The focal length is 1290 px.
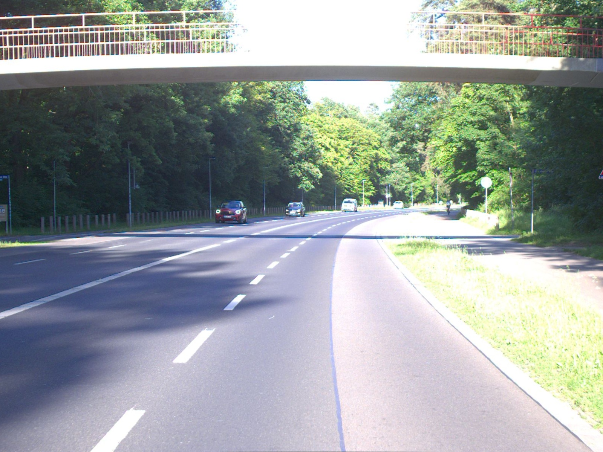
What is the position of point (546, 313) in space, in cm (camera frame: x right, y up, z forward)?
(304, -108, 1599)

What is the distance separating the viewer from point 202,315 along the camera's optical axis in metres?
17.5

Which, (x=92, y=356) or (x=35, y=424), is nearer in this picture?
(x=35, y=424)

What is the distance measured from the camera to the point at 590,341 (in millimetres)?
13439

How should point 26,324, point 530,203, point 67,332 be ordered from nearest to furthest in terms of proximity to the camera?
point 67,332
point 26,324
point 530,203

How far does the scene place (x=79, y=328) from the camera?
51.5ft

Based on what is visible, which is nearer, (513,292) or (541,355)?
(541,355)

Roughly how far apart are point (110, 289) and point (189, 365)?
10.2 meters

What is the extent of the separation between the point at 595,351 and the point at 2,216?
5217cm

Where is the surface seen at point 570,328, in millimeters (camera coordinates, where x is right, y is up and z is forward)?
(3046, -1152, 14571)

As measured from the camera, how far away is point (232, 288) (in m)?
22.8

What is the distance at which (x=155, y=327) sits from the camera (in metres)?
15.6

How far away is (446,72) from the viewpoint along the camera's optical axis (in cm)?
3964

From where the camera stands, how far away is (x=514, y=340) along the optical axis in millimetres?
14383

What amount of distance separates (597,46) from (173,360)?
109 feet

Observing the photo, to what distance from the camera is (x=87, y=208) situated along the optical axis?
3079 inches

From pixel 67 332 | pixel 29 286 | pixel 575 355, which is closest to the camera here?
pixel 575 355

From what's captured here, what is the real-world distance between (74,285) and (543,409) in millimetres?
14427

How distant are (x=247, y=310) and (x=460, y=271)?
1014cm

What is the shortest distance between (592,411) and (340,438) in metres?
2.26

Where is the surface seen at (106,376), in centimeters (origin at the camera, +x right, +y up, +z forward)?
(-171, -131, 1137)

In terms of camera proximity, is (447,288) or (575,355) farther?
(447,288)

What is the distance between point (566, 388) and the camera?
10.8 m
